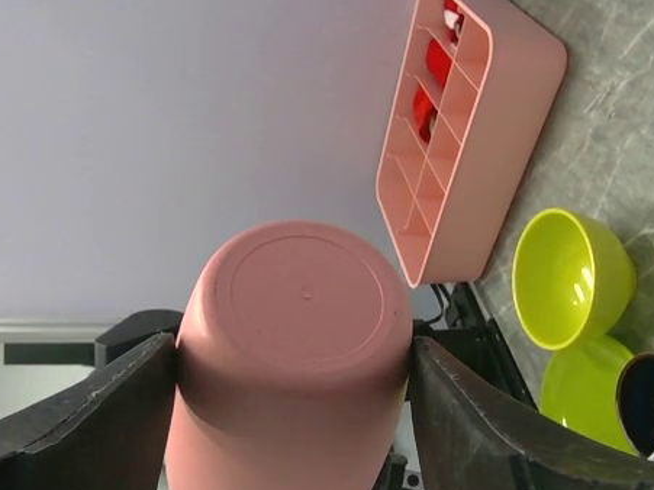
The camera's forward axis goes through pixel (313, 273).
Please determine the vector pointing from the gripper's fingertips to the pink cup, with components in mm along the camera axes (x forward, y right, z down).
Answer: -22, 2, -6
